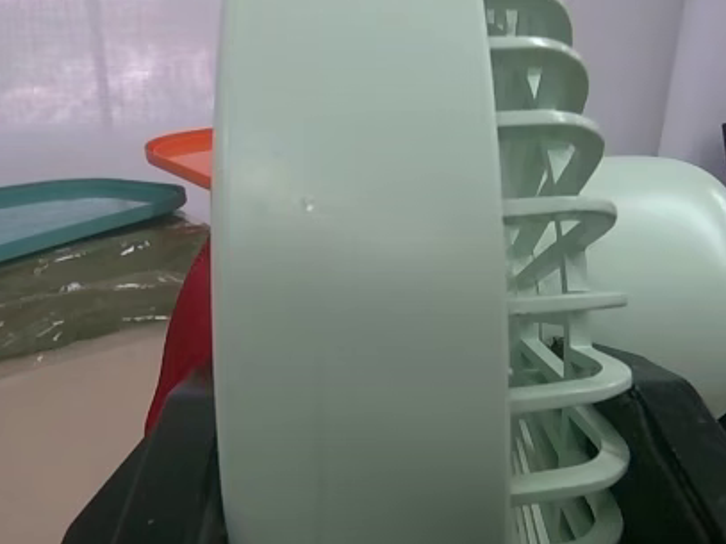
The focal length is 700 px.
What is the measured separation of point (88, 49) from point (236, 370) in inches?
31.73

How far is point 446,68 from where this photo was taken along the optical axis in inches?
2.55

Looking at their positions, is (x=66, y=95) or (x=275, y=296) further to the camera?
(x=66, y=95)

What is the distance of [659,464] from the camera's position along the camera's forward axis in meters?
0.063

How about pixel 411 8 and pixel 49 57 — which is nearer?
pixel 411 8

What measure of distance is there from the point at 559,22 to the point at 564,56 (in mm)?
12

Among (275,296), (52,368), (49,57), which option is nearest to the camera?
(275,296)

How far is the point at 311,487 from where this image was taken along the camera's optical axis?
0.058 m

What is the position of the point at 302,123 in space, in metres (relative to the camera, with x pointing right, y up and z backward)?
(-0.005, 0.013, -0.063)

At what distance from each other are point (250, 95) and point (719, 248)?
87 mm

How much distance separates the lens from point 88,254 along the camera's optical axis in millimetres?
457

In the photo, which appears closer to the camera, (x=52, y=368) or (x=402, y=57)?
(x=402, y=57)

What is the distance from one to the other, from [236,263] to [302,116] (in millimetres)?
15

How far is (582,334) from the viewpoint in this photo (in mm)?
73

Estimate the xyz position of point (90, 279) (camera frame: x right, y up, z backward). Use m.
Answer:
(-0.180, -0.005, -0.463)

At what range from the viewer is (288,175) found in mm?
61

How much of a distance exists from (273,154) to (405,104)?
0.013 metres

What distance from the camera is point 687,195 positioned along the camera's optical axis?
118 mm

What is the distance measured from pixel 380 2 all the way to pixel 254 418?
4.1 cm

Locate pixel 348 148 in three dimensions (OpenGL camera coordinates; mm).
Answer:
(-1, 11, -62)

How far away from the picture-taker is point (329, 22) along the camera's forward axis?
0.067 m

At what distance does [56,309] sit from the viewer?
455 mm

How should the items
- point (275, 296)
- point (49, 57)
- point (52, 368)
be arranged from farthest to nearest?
point (49, 57) → point (52, 368) → point (275, 296)
